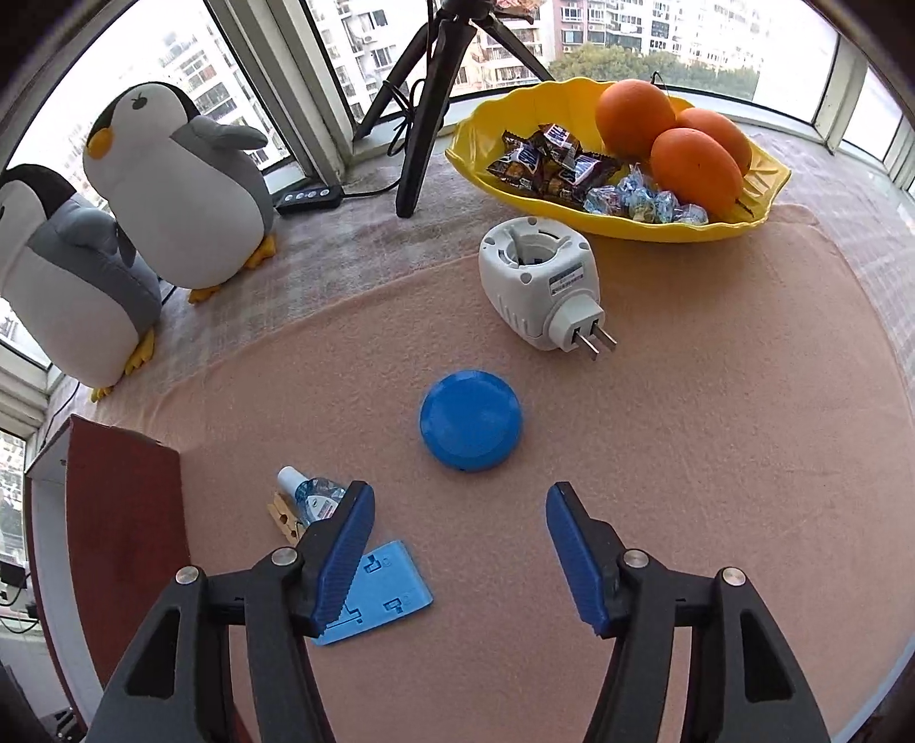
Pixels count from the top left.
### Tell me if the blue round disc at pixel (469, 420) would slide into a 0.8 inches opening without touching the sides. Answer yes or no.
No.

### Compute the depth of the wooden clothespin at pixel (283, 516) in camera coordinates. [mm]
170 millimetres.

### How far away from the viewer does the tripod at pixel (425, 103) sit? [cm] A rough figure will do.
18 centimetres.

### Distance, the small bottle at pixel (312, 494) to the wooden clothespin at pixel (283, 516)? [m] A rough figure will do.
0.03 metres.

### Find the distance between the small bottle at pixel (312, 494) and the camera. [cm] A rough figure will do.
17 centimetres.

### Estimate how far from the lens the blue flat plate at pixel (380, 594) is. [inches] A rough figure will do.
6 inches.

